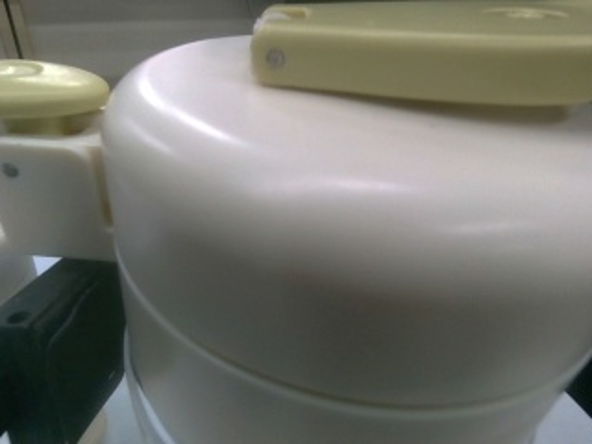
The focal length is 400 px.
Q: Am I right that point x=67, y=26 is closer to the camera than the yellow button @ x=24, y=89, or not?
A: no
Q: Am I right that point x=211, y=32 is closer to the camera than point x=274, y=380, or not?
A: no
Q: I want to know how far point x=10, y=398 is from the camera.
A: about 56 millimeters
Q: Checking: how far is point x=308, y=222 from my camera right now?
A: about 37 millimeters
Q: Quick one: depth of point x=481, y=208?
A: about 39 millimeters
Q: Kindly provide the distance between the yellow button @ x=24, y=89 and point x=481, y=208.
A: about 55 millimeters
